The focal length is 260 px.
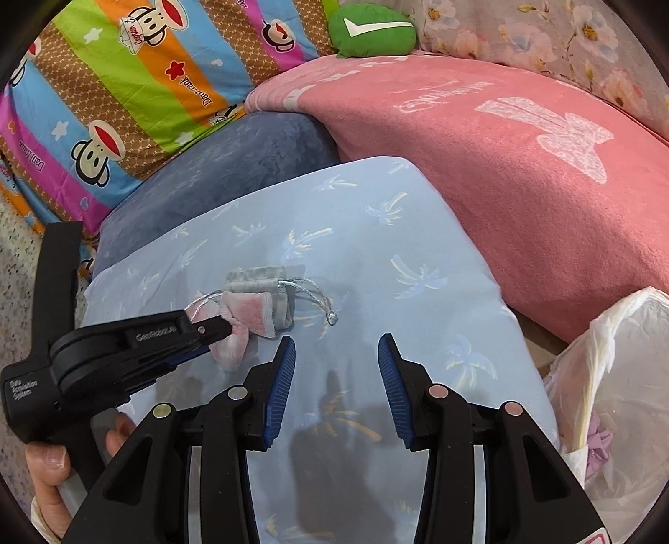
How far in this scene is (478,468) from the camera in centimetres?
11.1

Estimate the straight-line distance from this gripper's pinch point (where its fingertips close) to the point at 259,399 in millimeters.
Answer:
57

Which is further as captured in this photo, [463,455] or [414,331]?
[414,331]

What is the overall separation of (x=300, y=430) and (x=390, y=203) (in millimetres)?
230

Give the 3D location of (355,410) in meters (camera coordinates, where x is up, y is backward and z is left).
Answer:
(-0.086, -0.157, -0.013)

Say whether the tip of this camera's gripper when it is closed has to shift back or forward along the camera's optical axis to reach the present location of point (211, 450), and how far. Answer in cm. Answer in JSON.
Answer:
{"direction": "back", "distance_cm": 7.6}

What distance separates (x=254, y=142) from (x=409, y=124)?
38.9cm

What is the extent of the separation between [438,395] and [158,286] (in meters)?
0.352

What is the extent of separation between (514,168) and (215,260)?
1.197 ft

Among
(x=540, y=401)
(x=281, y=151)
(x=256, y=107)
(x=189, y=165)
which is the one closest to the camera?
(x=540, y=401)

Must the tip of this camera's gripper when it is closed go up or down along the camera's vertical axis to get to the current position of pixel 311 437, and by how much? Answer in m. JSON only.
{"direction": "down", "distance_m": 0.069}

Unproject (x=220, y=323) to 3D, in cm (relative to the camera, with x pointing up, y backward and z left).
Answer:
(-3.1, -17.7, 8.5)

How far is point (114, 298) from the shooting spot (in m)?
0.325

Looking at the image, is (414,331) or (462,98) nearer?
(414,331)

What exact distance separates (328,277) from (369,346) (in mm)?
74

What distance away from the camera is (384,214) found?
0.843 ft

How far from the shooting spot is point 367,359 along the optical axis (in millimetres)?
177

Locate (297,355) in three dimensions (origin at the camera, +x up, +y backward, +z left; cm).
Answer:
(-5.7, -19.2, 3.0)

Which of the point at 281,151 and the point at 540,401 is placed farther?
the point at 281,151

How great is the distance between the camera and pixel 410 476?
0.122 m

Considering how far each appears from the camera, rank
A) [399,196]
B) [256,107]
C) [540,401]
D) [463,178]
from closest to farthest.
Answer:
[540,401]
[399,196]
[463,178]
[256,107]

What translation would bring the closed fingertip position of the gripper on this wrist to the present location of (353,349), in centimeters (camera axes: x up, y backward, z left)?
(-1.3, -5.4, -1.2)

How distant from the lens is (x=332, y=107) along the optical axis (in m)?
0.446

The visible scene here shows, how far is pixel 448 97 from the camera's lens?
12.48 inches

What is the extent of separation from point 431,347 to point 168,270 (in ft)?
1.090

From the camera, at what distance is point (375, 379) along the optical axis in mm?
167

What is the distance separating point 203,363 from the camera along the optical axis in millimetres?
206
